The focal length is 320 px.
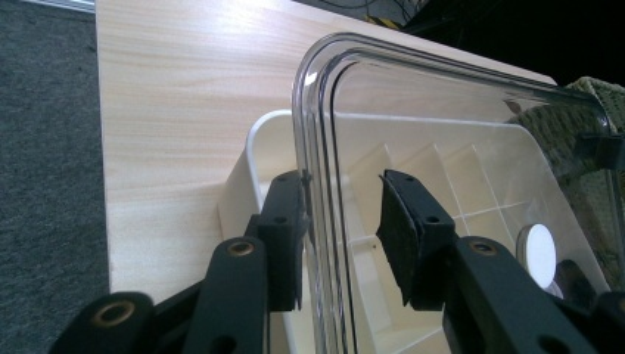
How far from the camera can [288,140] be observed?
186mm

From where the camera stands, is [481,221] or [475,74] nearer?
[475,74]

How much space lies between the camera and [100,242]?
0.693 meters

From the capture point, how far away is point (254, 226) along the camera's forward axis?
80 mm

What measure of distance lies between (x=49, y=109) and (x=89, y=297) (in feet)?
1.428

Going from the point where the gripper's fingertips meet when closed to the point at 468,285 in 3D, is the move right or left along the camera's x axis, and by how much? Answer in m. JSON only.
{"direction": "right", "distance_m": 0.021}

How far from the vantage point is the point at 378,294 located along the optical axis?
0.771 ft

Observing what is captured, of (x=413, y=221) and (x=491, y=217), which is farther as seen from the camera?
(x=491, y=217)

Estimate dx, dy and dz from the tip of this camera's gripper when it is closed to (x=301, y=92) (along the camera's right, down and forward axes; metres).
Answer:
(-0.015, -0.039, 0.010)

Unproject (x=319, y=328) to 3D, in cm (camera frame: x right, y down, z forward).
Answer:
(0.2, 4.2, 8.8)

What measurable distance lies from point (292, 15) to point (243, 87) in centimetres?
11.0

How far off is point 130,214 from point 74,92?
0.794 m

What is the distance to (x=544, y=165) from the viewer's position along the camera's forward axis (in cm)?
28.5

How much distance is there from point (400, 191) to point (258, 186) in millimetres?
64

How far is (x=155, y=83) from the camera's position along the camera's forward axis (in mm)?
210

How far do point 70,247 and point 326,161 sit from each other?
77.0 centimetres

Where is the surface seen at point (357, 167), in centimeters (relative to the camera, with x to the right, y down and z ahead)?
(3.5, -0.7, 24.2)

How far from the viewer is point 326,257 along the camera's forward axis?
93mm

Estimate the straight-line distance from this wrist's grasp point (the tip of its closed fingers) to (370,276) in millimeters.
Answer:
146

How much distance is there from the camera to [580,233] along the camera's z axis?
0.926 ft

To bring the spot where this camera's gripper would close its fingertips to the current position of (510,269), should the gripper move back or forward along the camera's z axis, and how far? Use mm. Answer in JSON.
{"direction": "back", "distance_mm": 49}

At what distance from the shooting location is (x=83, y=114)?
29.98 inches

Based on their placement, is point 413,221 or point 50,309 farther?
point 50,309

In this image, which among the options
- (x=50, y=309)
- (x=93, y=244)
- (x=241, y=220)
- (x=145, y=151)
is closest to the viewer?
(x=241, y=220)

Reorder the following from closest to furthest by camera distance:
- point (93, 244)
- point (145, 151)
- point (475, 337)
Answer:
point (475, 337) → point (145, 151) → point (93, 244)

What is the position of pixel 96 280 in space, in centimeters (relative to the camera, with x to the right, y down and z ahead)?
(-45.3, 22.1, 66.6)

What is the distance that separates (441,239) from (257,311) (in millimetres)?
45
